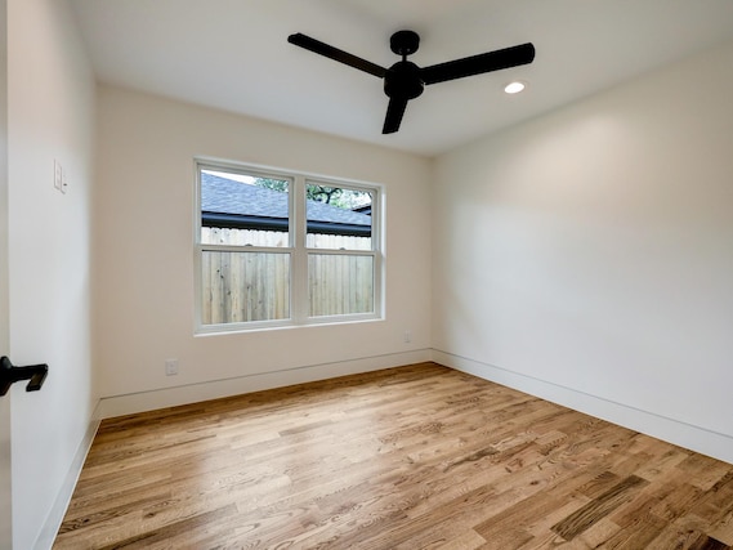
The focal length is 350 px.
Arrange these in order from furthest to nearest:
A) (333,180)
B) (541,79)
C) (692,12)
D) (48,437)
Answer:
(333,180)
(541,79)
(692,12)
(48,437)

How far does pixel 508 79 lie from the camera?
2409 mm

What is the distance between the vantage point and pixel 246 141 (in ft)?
10.0

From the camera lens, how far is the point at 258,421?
2509 mm

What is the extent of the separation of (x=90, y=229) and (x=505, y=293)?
334 cm

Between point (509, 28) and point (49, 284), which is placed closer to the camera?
point (49, 284)

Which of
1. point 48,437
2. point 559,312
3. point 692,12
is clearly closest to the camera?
point 48,437

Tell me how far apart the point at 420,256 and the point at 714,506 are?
298 cm

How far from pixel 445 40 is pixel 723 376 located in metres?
2.59

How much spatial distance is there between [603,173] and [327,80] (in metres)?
2.13

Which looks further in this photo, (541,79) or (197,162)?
(197,162)

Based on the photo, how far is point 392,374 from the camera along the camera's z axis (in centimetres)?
364

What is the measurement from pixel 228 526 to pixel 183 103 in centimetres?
292

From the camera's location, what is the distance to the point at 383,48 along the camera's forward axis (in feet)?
6.98

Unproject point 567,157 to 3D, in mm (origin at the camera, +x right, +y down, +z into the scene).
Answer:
(1623, -945, 2767)

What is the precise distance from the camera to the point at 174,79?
2.48 meters

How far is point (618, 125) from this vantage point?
2.45 meters

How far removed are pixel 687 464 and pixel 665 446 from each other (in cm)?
20

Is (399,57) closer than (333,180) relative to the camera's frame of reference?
Yes

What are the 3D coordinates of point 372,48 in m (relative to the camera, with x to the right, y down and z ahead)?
(0.04, -1.39, 2.12)

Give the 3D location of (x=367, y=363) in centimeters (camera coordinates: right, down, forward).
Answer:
(2, 95, 370)

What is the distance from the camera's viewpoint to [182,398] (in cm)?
281

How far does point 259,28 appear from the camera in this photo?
6.47ft
